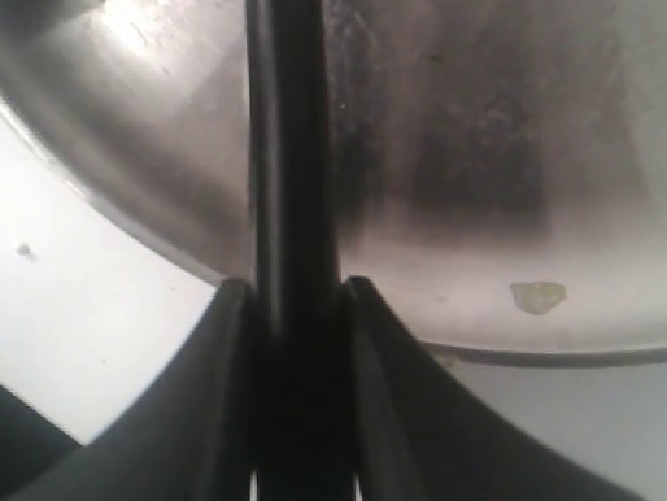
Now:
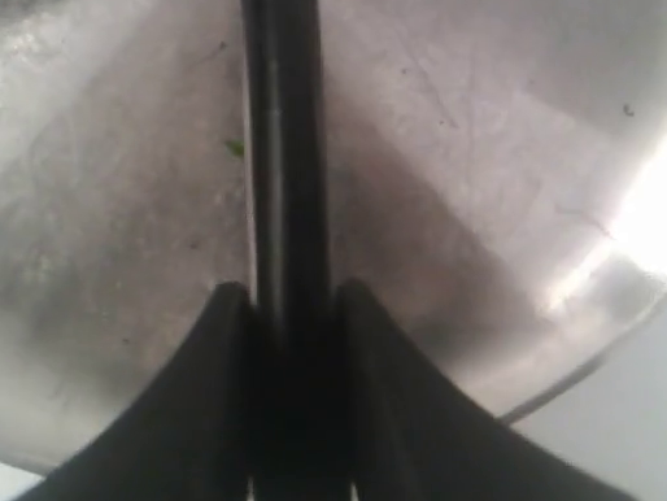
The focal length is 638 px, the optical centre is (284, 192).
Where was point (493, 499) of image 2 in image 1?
on the gripper
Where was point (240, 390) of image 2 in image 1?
on the gripper
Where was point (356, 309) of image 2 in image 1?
on the gripper
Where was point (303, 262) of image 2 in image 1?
moved
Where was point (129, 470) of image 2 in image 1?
on the gripper
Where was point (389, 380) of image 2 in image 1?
on the gripper
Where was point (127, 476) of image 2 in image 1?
on the gripper
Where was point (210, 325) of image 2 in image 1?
on the gripper
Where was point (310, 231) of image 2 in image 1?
moved
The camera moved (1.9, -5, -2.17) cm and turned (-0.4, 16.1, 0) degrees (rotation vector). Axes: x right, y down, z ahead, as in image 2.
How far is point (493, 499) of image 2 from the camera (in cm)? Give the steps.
Match in image 1: it moves with the camera, so can't triangulate
Depth by eye ≈ 6.1 cm
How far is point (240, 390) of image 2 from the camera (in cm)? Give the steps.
Match in image 1: it moves with the camera, so can't triangulate
Depth by eye ≈ 10.3 cm
